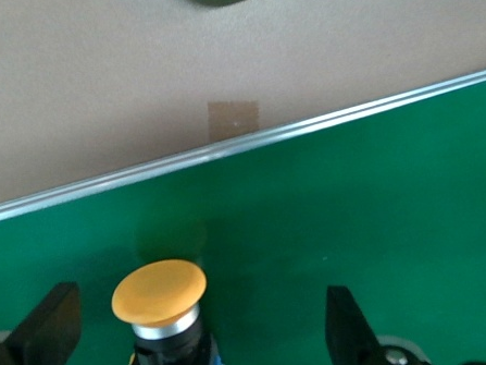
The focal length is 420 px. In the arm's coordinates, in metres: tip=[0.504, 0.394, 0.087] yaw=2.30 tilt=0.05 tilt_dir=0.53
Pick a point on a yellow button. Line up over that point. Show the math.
Yellow button: pixel (156, 294)
Where the gripper would land: (208, 279)
Offset right in the picture ~ -0.022 m
Offset up in the picture ~ -0.002 m
Picture right, in the arm's axes = (cos(yaw), sin(yaw)) = (cos(2.30), sin(2.30)) = (-0.666, 0.746)
Picture up, in the arm's axes = (-sin(yaw), cos(yaw)) = (-0.746, -0.666)
Move = offset right * picture right + offset up * picture up = -0.022 * (-0.666, 0.746) + (-0.002) * (-0.746, -0.666) = (0.016, -0.015) m
Goal = tip + move = (0.504, 0.394) + (0.016, -0.015) = (0.520, 0.379) m
Distance to move = sqrt(0.016**2 + (-0.015)**2) = 0.022 m
Lined up to begin with (within 0.02 m)? 0.022 >= 0.02, so no
